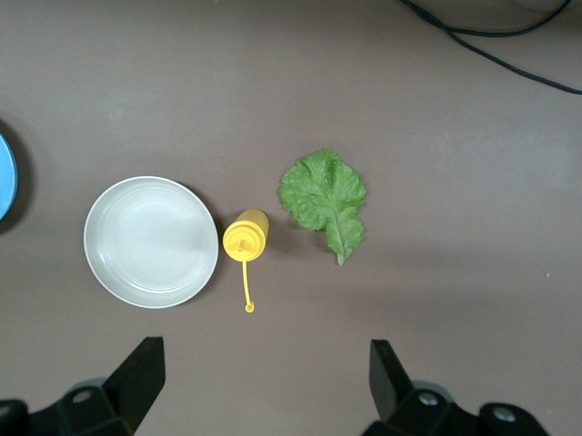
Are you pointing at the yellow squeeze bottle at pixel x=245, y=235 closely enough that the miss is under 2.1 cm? no
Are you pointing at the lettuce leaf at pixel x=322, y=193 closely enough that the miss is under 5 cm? no
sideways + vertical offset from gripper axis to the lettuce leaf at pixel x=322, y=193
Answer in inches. right 2.2 in and up 2.3 in
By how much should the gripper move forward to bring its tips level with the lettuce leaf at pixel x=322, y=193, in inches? 14.0 in
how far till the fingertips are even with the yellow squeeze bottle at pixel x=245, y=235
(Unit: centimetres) 22.1 cm
